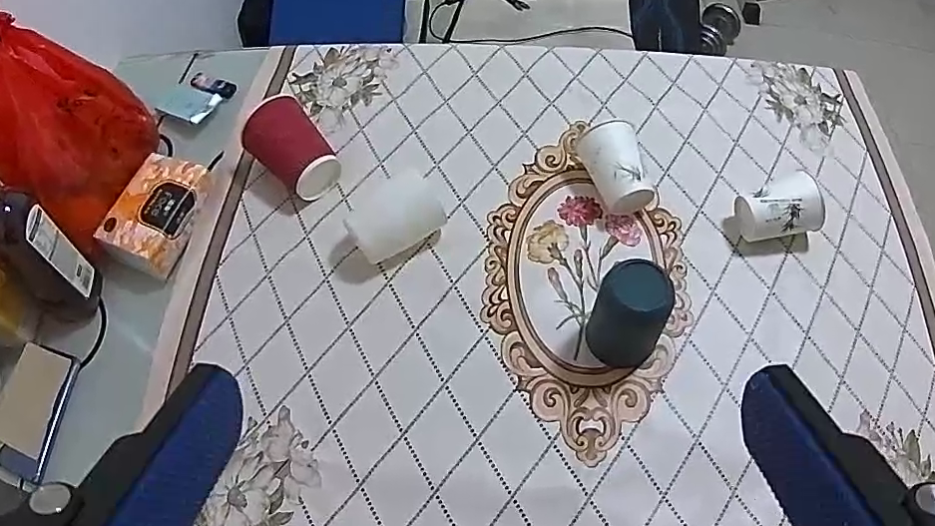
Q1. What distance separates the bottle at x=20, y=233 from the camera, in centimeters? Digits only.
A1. 49.0

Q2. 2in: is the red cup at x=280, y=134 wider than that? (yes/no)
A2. Yes

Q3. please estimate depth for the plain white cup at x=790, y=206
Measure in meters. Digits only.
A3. 0.619

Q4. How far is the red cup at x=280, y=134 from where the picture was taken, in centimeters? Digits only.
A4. 67.9

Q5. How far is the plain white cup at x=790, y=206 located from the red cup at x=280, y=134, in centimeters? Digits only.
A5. 58.2

